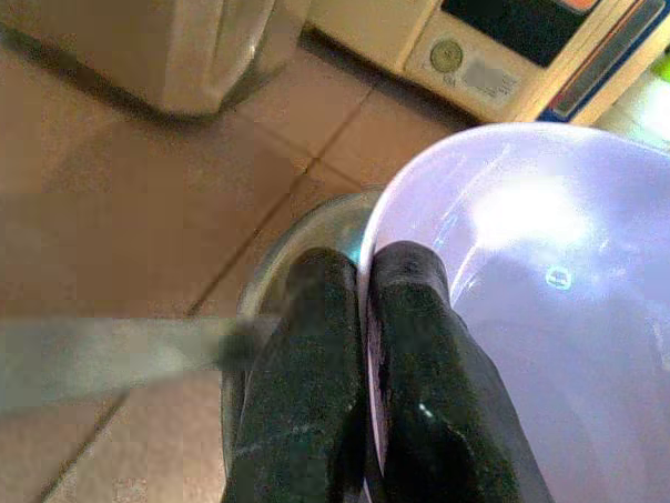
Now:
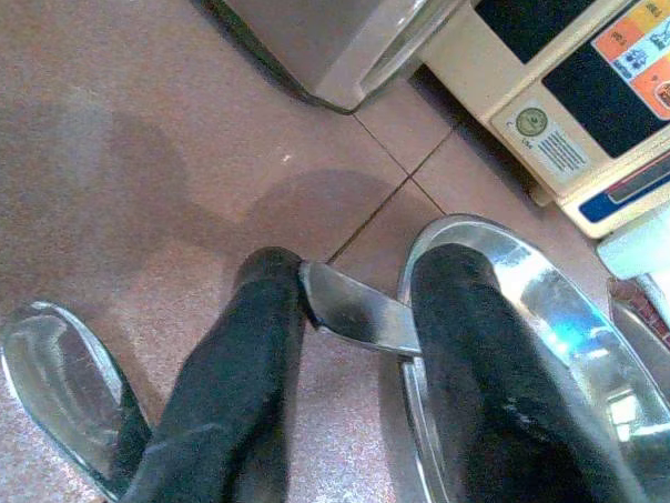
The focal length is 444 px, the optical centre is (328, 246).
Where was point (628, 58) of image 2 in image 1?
out of view
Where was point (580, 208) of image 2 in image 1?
hidden
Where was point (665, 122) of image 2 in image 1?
[586, 13]
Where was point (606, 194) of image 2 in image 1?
[551, 109]
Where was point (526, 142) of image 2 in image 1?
[448, 80]
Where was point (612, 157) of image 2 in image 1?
[544, 66]
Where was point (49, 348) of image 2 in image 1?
out of view
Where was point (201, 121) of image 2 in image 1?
[31, 183]
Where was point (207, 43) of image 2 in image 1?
[39, 91]
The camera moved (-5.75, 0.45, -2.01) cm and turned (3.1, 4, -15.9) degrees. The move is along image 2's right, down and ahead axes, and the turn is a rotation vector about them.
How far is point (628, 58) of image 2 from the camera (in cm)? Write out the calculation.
In image 1: out of view, so can't triangulate
Depth ~ 25.8 cm
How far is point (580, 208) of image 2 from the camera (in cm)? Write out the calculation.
In image 1: hidden, so can't triangulate
Depth ~ 30.9 cm
